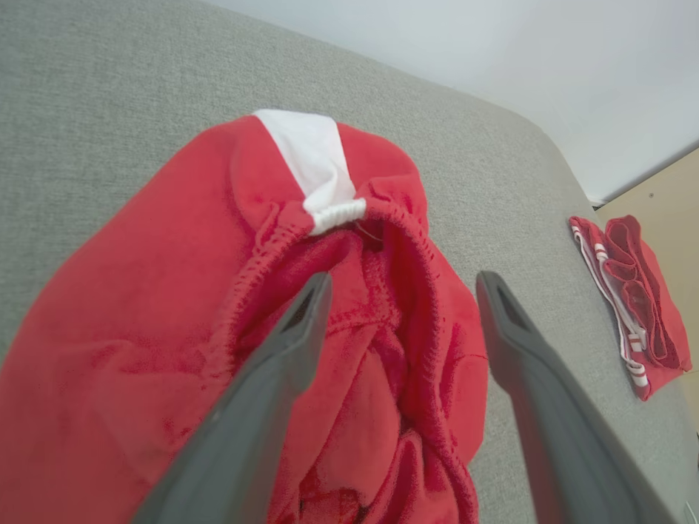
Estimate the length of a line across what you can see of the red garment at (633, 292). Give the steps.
True span ≈ 16.2 cm
Edge pixels: (607, 224), (668, 381)
Apparent span = √((668 − 607)² + (381 − 224)²) = 168 px
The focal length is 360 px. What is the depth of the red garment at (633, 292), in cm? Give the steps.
Distance from the camera = focal length × true span ÷ apparent span = 360 × 16.2 ÷ 168 = 34.7 cm
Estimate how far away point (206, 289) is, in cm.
12.3
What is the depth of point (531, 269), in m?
0.306
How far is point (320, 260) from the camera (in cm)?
12.9
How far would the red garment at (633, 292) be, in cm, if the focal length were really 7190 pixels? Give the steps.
Distance from the camera = focal length × true span ÷ apparent span = 7190 × 16.2 ÷ 168 = 693.3 cm
